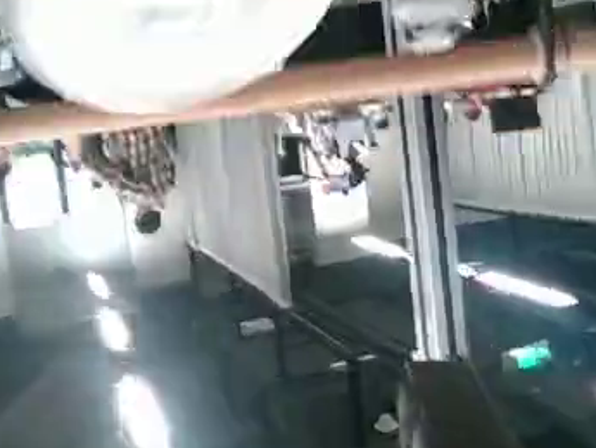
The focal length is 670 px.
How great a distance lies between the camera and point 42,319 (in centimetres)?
666.6

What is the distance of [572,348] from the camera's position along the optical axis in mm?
5472

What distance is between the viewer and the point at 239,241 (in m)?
6.048

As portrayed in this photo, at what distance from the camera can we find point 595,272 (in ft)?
22.129

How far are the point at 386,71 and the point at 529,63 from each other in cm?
4.7

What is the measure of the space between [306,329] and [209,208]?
144.4 cm

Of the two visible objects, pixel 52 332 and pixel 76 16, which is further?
pixel 52 332

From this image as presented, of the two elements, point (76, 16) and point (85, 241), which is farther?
point (85, 241)

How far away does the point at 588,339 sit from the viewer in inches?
216.92

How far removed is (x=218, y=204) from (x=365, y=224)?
169.1 cm

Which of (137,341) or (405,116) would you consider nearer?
(405,116)

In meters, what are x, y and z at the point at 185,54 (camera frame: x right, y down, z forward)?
(-0.031, -0.047, 0.181)

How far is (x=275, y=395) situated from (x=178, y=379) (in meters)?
0.911

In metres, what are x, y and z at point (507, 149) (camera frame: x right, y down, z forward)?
(2.207, -0.789, 6.980)

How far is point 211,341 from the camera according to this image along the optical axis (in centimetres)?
657.3

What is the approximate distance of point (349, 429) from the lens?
208.91 inches

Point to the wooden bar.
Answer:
[268,85]

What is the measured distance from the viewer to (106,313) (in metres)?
6.818
